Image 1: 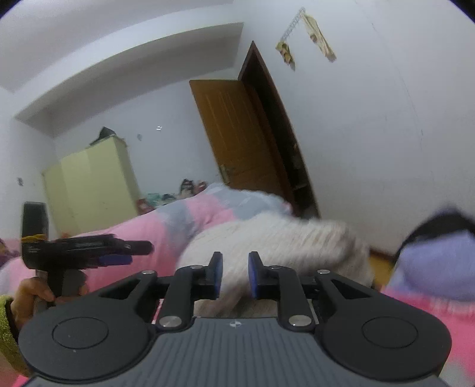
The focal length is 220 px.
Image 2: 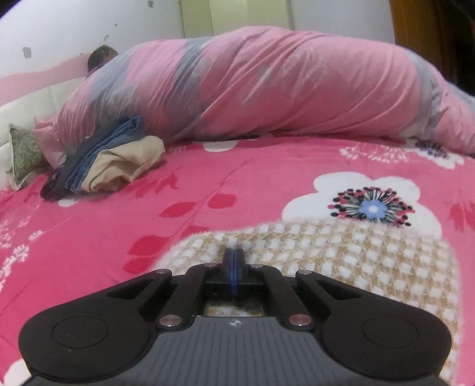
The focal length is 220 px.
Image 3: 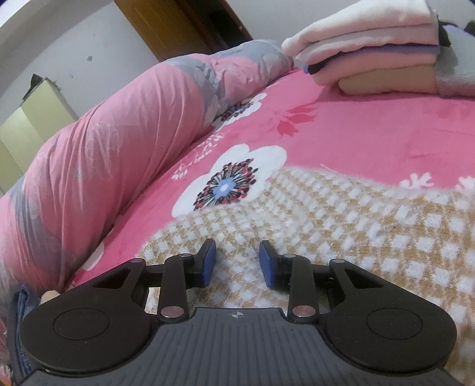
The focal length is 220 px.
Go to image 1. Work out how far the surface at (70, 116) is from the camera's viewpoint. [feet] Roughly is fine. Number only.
7
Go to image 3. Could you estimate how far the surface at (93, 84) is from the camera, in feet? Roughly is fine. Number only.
6
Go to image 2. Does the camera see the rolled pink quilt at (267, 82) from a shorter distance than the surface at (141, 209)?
No
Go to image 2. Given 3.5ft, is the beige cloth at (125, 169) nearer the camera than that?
Yes
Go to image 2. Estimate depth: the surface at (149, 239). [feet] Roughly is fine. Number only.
1
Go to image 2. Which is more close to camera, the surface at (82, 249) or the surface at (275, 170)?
surface at (82, 249)
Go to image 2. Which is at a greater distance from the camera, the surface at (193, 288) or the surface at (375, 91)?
surface at (375, 91)
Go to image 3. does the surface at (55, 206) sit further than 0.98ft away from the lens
Yes
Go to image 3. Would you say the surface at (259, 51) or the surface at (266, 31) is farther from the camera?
surface at (266, 31)
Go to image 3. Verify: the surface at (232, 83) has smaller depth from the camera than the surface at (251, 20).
Yes
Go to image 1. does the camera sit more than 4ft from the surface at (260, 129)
Yes
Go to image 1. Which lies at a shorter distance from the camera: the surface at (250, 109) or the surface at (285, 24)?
surface at (285, 24)
